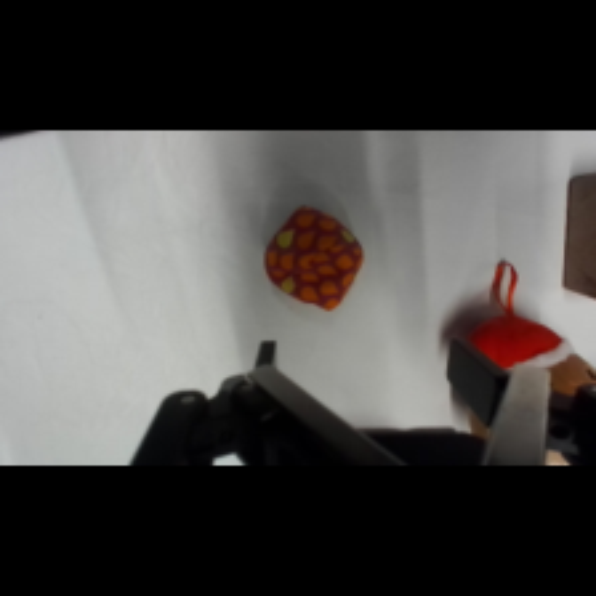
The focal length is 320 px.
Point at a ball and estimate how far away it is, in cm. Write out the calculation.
Location: (315, 259)
Edges: (274, 234), (352, 280)
Apparent size = sqrt((352 - 274)^2 + (280 - 234)^2) = 91 px
Real size ≈ 6.0 cm
Depth = focal length * real size / apparent size = 320 * 6.0 / 91 = 21.1 cm
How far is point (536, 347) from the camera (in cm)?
22.5
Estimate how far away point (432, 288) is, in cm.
26.3
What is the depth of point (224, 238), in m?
0.251
